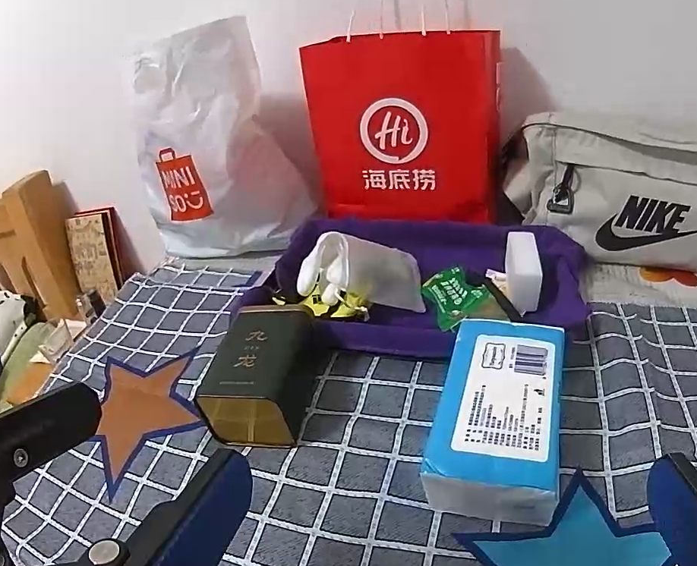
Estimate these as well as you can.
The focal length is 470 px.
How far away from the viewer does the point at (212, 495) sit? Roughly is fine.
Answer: 93mm.
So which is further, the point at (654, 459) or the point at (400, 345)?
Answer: The point at (400, 345).
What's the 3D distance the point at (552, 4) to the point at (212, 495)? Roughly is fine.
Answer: 656mm.
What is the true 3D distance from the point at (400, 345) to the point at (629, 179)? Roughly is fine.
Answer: 335mm.
